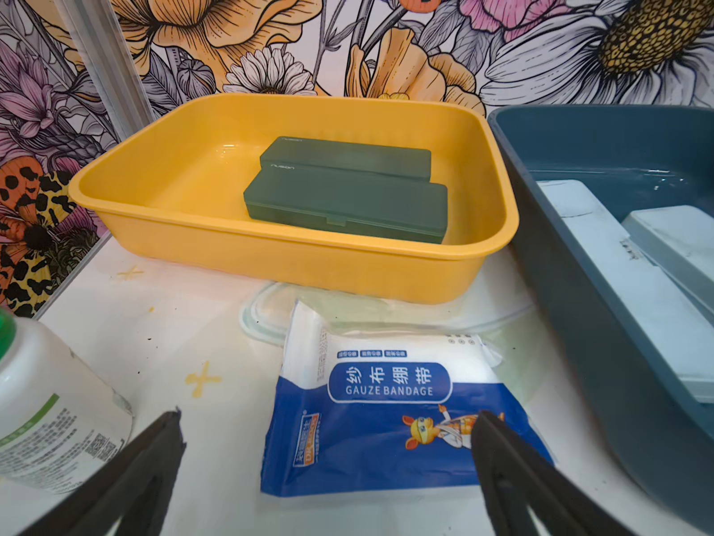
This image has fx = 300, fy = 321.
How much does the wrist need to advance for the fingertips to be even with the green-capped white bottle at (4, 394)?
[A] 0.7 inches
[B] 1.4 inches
A

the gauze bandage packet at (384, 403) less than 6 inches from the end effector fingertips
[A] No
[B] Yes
B

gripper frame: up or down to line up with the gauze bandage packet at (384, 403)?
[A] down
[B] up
A

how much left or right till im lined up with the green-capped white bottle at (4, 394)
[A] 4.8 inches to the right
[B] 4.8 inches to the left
B

